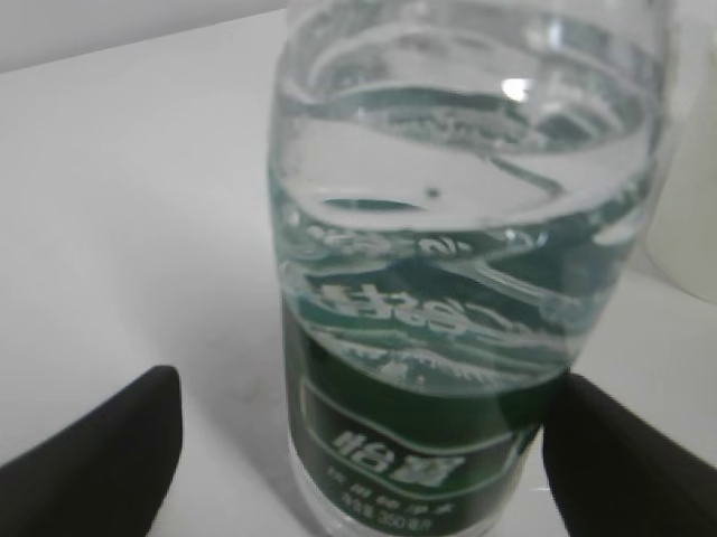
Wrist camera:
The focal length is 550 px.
Question: Depth comparison between the spot at pixel (x=139, y=40) and the spot at pixel (x=157, y=462): which is farther?
Answer: spot at pixel (x=139, y=40)

Question: How far is the spot at pixel (x=638, y=313) away from the spot at pixel (x=157, y=462), in m? Number only.
Answer: 0.172

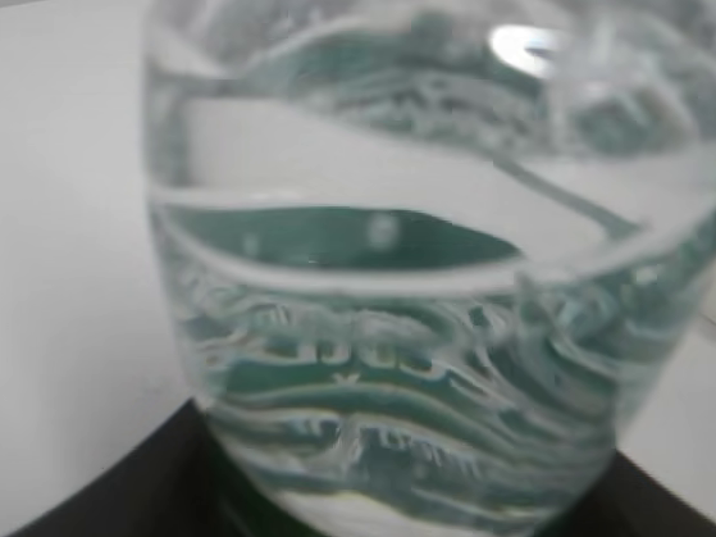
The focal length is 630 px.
Question: Depth comparison between the spot at pixel (x=553, y=535) and the spot at pixel (x=65, y=145): which is farther?
Answer: spot at pixel (x=65, y=145)

Question: How far is the spot at pixel (x=553, y=535) away from the spot at pixel (x=151, y=447), in m? Number only.
Answer: 0.061

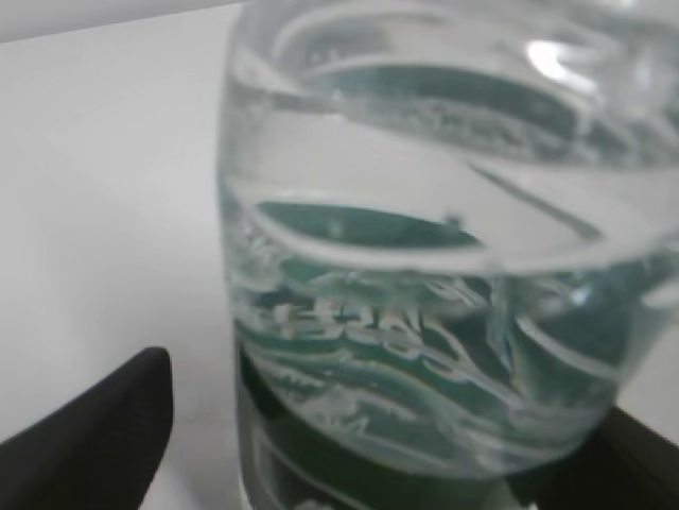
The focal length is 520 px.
Question: Depth comparison between the spot at pixel (x=93, y=472) and the spot at pixel (x=85, y=101): which is farther?
Answer: spot at pixel (x=85, y=101)

Question: How far is the spot at pixel (x=236, y=427) away from the spot at pixel (x=112, y=350), in m? Number only.
Answer: 0.047

